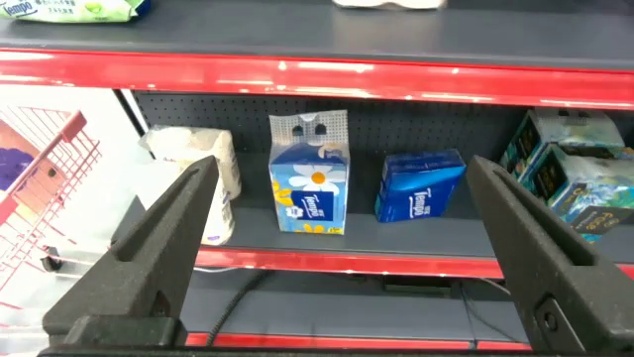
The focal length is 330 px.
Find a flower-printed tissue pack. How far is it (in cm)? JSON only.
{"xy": [309, 163], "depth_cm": 54.5}
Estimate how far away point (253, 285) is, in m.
1.028
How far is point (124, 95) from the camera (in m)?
1.061
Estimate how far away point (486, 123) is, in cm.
74.5
